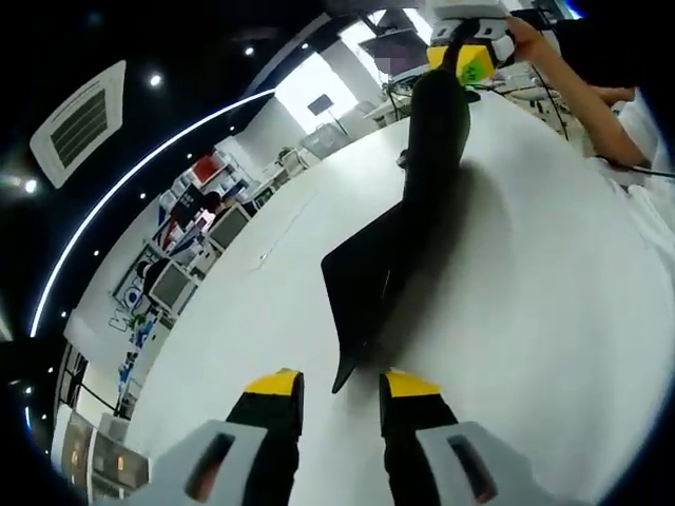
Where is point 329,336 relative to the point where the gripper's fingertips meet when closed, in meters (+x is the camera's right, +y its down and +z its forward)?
(-0.008, 0.012, 0.069)

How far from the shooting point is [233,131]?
15.228 feet

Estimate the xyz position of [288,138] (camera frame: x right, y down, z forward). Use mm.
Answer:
(-1372, -3315, 4917)

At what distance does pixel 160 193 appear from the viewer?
3.695m

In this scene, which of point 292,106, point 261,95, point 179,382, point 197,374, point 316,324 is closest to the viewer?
point 316,324

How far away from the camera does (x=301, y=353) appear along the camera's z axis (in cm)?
19.8

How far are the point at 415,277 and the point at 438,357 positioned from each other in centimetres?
7.5

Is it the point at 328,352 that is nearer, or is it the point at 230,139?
the point at 328,352

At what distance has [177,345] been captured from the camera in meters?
0.508

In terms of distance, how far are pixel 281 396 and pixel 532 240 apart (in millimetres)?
192

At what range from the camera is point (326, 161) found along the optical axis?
0.899 m

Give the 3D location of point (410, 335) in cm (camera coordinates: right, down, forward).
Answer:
(4.8, 4.8, 14.6)

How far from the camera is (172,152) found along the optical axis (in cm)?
322.6

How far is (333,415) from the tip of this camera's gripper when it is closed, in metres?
0.056

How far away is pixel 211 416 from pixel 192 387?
0.408ft

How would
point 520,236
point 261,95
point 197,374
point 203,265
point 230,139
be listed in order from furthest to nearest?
point 230,139 → point 261,95 → point 203,265 → point 197,374 → point 520,236

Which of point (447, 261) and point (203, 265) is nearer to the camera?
point (447, 261)

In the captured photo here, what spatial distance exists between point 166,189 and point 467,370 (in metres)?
5.887

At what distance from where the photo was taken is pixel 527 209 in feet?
0.462

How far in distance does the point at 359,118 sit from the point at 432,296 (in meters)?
5.279

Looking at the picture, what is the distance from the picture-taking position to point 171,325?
189.4 cm

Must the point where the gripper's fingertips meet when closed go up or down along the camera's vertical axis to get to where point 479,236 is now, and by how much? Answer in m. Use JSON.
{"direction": "up", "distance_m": 0.077}

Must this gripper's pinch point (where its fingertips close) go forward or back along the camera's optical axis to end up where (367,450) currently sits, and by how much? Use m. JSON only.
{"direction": "back", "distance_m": 0.023}

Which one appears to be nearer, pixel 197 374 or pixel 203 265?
pixel 197 374

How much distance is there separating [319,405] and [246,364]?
0.452ft

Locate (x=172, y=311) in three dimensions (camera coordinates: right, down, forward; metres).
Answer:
(-1.685, 0.438, 1.711)

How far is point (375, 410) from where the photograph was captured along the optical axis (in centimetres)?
12.0
